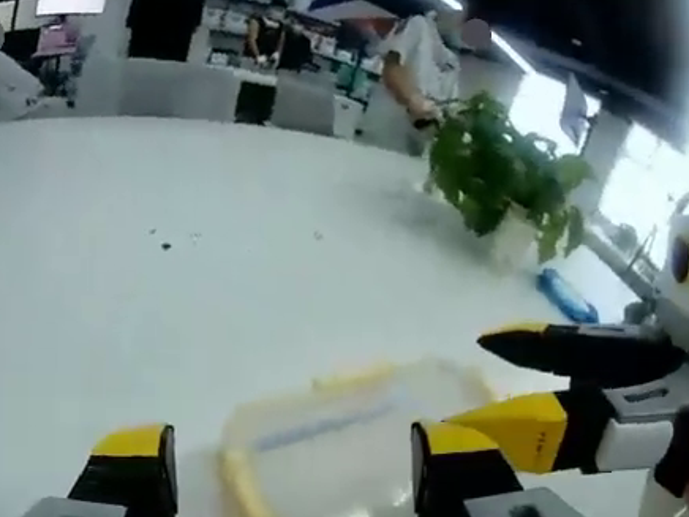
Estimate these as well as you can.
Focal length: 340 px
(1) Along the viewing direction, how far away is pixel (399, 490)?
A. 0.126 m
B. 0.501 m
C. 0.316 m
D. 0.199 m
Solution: D.
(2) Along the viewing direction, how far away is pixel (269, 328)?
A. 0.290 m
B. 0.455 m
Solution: A.
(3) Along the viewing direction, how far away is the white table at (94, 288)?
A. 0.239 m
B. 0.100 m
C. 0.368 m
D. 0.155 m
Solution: A.
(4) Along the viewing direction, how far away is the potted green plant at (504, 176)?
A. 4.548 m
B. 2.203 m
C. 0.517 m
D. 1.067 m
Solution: C.
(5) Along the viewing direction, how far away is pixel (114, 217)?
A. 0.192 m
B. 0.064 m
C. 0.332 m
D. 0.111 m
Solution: C.
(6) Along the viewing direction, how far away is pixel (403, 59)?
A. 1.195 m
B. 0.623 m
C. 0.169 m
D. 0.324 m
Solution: A.
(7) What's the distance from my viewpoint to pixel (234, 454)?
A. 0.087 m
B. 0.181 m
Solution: B.
